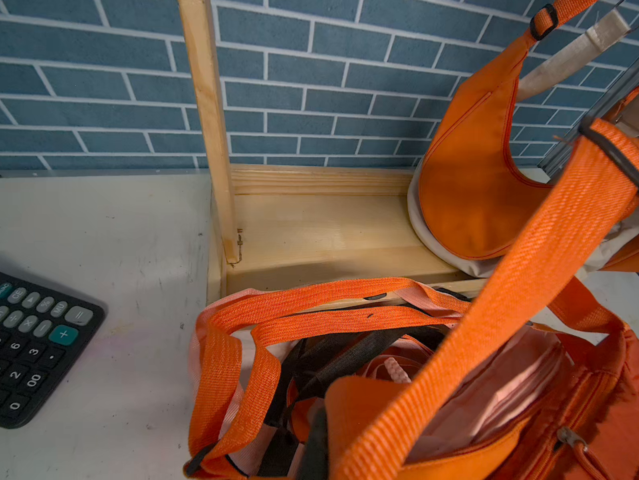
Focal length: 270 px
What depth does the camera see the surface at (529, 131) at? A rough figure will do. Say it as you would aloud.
Sixty-one centimetres.
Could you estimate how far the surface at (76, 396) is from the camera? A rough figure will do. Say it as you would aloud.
Twenty-seven centimetres.
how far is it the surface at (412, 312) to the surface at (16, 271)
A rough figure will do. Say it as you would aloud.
Forty-six centimetres.
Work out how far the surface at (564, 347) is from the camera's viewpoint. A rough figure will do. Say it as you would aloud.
Twenty-five centimetres.
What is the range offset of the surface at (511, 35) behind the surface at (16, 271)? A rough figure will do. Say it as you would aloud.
Eleven centimetres.
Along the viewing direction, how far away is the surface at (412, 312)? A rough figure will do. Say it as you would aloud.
Thirty centimetres.
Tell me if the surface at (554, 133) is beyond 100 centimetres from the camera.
No.
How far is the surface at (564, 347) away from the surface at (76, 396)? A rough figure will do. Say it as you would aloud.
Forty-eight centimetres.
